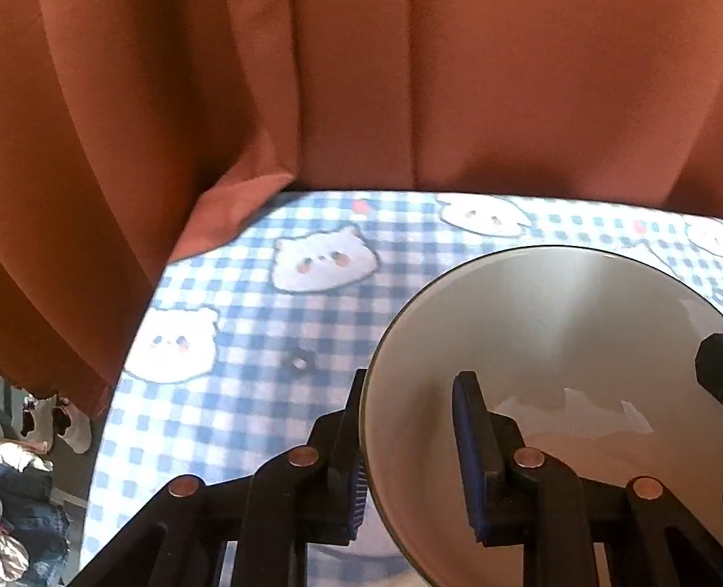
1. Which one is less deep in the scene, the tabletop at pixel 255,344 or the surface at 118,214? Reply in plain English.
Out of the tabletop at pixel 255,344 and the surface at 118,214, closest to the camera is the tabletop at pixel 255,344.
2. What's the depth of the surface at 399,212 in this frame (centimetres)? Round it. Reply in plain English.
The estimated depth of the surface at 399,212 from the camera is 41 cm.
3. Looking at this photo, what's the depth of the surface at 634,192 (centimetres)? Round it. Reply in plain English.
The surface at 634,192 sits 40 cm from the camera.
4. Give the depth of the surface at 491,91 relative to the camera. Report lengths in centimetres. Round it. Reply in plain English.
Relative to the camera, the surface at 491,91 sits at a depth of 32 cm.
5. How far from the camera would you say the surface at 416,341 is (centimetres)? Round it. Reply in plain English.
Along the camera's viewing axis, the surface at 416,341 is 11 cm out.
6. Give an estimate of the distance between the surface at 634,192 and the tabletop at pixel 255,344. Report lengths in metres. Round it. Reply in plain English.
distance from the surface at 634,192 to the tabletop at pixel 255,344 is roughly 0.46 m
